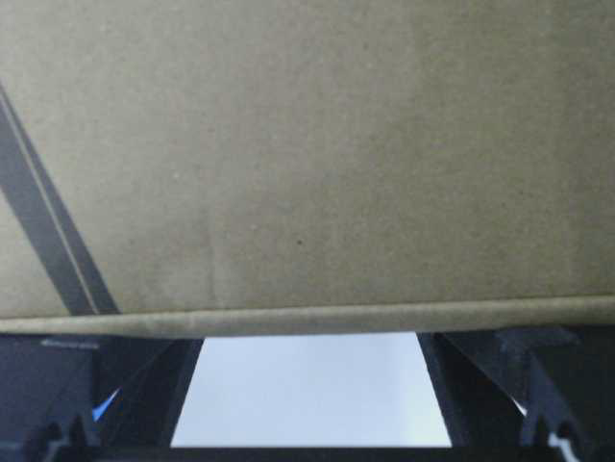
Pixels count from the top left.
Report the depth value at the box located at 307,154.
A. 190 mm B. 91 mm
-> B
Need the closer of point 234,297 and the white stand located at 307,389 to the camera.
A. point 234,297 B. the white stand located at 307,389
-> A
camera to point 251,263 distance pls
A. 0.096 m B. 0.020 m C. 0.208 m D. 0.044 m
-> A
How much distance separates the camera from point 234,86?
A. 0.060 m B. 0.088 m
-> B
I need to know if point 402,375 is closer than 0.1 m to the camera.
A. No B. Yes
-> A
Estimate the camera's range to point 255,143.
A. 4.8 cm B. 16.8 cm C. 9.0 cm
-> C
